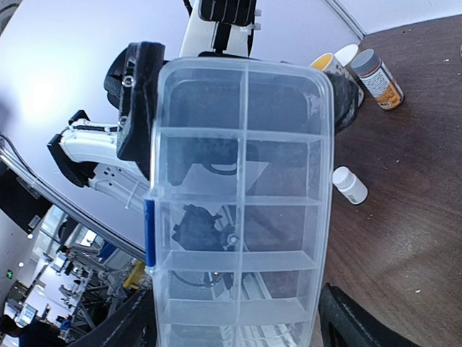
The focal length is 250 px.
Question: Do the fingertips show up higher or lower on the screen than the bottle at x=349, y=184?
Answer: Lower.

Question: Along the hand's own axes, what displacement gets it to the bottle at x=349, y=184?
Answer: Right 15.6 centimetres, down 5.6 centimetres, forward 21.9 centimetres.

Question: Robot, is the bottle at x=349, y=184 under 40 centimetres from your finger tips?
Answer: Yes.

